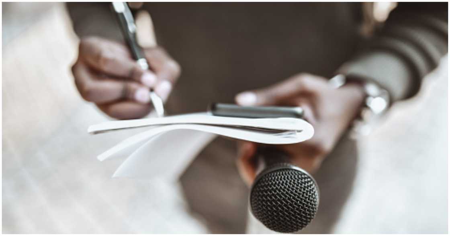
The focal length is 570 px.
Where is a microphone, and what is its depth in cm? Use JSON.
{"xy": [282, 193], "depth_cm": 40.8}
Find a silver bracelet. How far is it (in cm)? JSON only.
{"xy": [369, 107], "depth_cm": 61.3}
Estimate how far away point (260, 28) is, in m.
0.67
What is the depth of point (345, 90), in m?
0.60
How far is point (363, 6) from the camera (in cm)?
66.0
